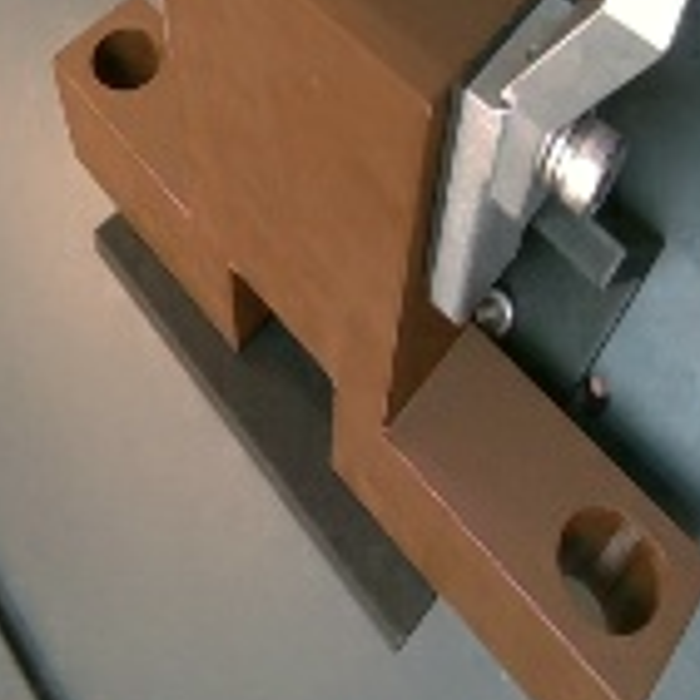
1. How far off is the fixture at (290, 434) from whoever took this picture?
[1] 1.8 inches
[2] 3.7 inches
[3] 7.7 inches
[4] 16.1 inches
3
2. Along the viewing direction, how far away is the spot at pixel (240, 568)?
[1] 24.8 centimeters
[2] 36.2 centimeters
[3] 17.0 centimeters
1
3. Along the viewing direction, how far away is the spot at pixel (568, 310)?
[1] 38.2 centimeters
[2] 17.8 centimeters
2
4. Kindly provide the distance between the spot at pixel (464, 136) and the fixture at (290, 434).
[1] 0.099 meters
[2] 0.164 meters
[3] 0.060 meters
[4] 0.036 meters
1
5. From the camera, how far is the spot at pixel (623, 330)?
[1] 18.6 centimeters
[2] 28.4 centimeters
1
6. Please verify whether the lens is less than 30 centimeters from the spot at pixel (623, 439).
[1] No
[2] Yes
2
